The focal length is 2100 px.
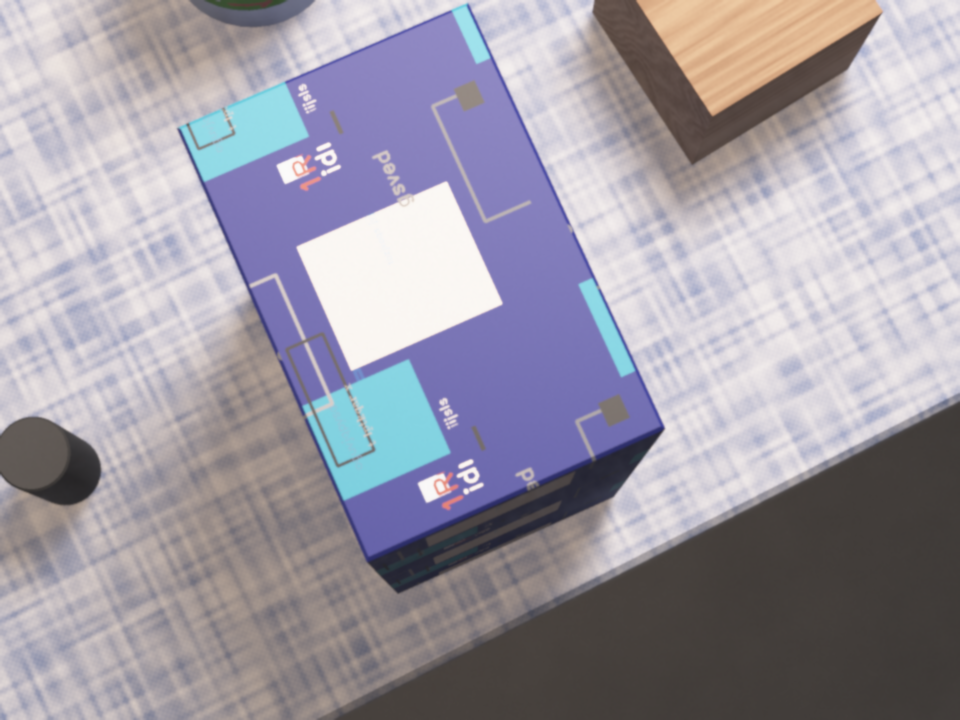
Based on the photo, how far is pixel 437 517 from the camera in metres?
0.401

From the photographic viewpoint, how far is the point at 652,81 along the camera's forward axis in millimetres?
560

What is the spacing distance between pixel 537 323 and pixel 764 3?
158 mm

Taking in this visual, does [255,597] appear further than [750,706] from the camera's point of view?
No

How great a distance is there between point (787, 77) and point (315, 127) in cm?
16.6

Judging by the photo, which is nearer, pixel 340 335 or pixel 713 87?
pixel 340 335

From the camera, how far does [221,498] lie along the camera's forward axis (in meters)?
0.560

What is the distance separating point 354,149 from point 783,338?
19.1 cm

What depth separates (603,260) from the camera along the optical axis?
1.868 ft

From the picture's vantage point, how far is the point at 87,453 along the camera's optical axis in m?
0.542

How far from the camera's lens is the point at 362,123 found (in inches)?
16.24

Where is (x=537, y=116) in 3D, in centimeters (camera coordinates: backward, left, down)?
(-57.5, -1.6, -6.7)

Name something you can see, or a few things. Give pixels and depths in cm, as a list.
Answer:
- cylinder [48, 461]: 51.7 cm

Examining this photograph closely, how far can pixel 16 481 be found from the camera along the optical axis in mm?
516

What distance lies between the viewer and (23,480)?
51.6 cm

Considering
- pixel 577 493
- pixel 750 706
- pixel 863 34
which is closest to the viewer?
pixel 577 493

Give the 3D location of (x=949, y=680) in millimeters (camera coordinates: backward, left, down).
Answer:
(-1260, -281, 192)

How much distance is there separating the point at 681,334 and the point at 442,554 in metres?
0.121
